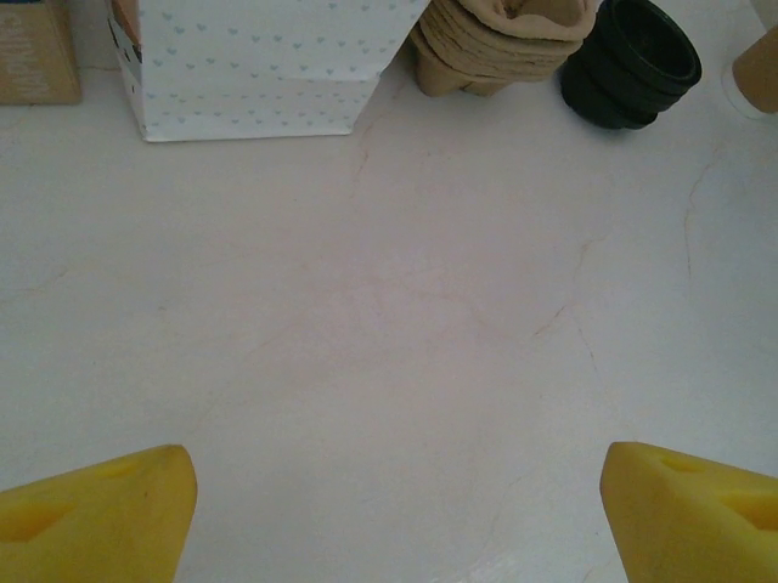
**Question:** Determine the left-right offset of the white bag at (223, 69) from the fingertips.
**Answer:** The left/right gap between the gripper fingers and the white bag measures 74 mm to the left.

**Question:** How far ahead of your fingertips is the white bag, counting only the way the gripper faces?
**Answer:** The fingertips would come level with the white bag after a forward move of 154 mm.

